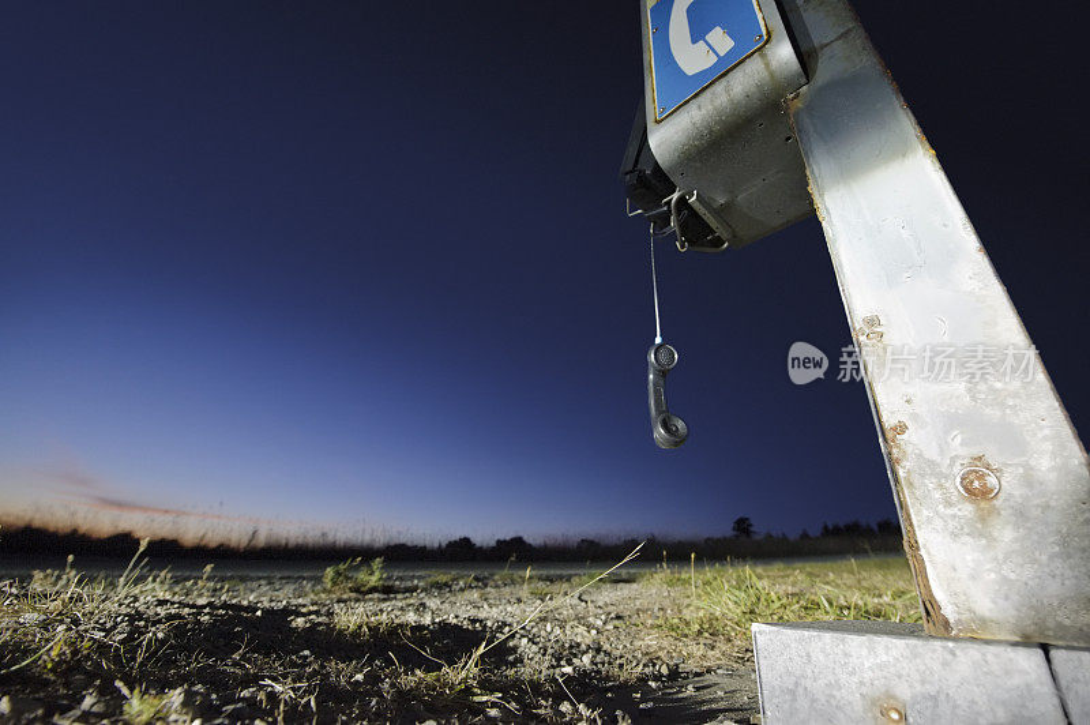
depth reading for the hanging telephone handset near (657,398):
103.1 centimetres
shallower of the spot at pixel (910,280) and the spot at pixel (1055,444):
The spot at pixel (1055,444)
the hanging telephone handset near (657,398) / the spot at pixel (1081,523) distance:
60.8 centimetres
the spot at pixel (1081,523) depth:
50.4 centimetres
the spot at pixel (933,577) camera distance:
54.8 centimetres
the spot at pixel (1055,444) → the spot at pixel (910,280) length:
21.9 centimetres
